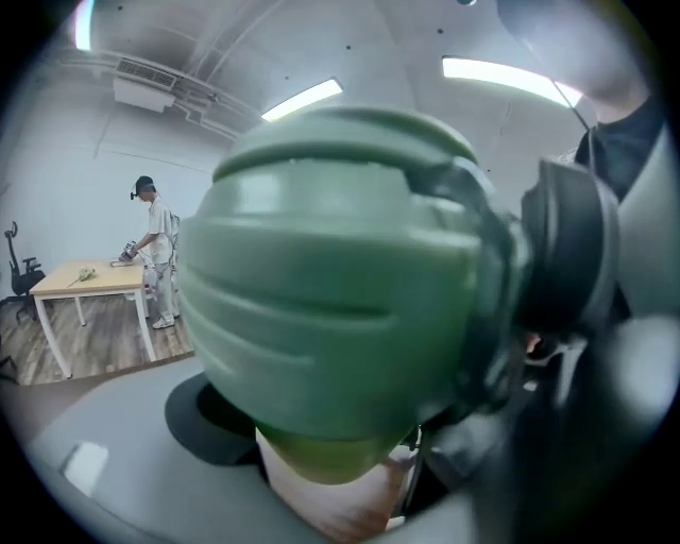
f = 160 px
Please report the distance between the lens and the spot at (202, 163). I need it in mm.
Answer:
1979 mm.
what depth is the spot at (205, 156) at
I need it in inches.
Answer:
77.8 in.
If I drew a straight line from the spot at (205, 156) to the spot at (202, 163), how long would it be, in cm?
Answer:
13.2 cm.
